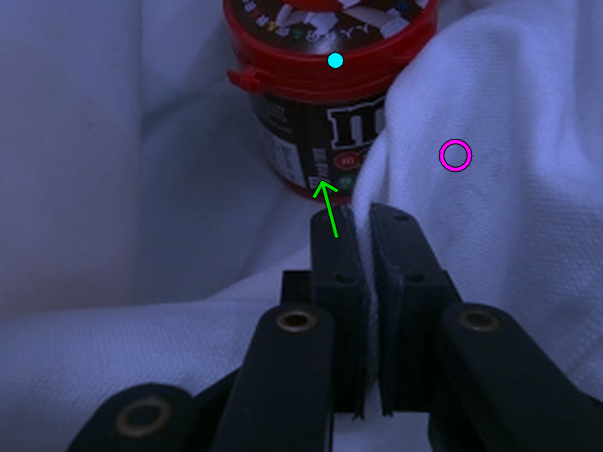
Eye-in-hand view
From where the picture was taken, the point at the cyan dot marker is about 12.3 cm away.
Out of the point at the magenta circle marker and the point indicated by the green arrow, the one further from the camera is the point indicated by the green arrow.
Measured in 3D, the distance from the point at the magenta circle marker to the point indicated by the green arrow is 6.7 cm.
